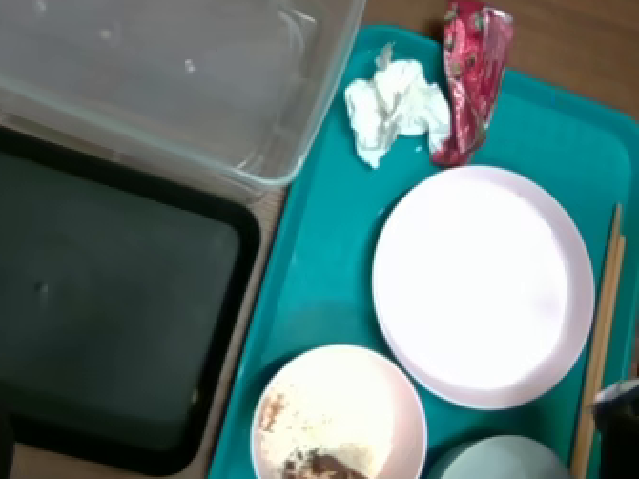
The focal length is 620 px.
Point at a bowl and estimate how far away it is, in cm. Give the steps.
Location: (338, 407)
Edge pixels: (252, 439), (426, 439)
Span in pixels = 426 − 252 = 174 px
True span ≈ 11.9 cm
Depth = focal length × true span ÷ span in pixels = 620 × 11.9 ÷ 174 = 42.4 cm
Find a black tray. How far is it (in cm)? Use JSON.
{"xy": [12, 273], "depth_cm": 42.5}
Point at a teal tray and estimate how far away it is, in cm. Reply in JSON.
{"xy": [563, 140], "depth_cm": 53.6}
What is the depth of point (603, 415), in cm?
36.7
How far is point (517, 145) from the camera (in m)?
0.525
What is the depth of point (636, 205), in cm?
53.5
